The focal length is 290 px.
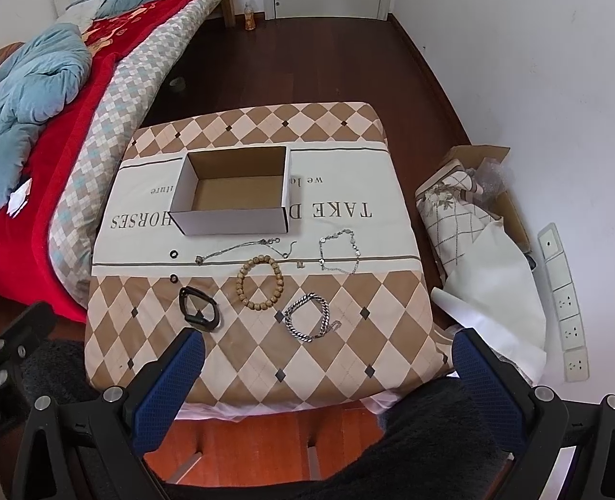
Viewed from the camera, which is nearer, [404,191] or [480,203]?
[480,203]

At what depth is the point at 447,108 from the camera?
1178 millimetres

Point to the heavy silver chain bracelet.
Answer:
(309,318)

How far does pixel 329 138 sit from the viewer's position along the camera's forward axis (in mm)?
549

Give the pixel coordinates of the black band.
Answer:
(199, 308)

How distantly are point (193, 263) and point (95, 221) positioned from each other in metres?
0.333

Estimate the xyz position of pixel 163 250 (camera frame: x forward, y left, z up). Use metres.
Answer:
(0.455, 0.243, -0.002)

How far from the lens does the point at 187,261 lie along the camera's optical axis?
44.7cm

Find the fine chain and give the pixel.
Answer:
(226,250)

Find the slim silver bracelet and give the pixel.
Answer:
(340, 251)

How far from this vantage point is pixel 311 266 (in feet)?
1.444

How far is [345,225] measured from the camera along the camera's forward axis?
1.533 ft

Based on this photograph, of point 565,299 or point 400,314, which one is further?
point 565,299

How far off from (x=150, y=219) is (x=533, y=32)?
1.133 m

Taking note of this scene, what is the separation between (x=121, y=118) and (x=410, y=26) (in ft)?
5.842

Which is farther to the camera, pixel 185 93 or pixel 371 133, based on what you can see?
pixel 185 93

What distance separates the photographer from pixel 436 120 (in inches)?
47.93

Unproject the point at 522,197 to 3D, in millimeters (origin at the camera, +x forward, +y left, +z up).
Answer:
(744, -679, 167)

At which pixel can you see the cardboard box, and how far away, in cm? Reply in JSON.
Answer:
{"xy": [235, 189], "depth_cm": 50.1}

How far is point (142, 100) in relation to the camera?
2.255 feet

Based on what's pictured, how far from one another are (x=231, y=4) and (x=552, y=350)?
2.625m

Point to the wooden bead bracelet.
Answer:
(260, 283)

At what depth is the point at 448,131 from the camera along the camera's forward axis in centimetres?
119.1
